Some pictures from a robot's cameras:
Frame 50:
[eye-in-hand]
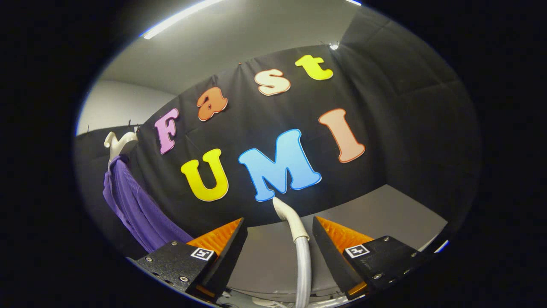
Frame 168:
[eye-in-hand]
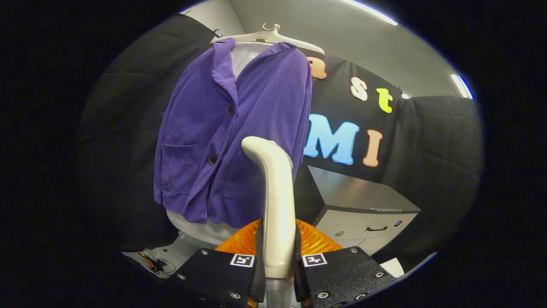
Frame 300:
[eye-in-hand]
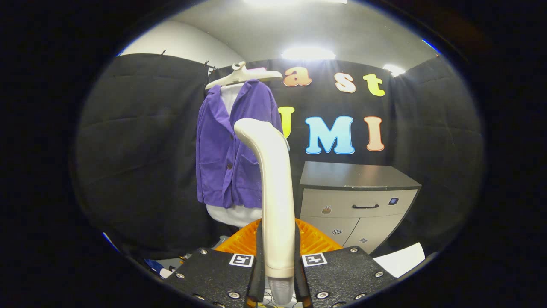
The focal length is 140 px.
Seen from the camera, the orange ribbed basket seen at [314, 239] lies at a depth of 87 mm.
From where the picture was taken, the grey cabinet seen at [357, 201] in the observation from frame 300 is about 434 mm away.
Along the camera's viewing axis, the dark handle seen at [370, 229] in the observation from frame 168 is 320 mm out.
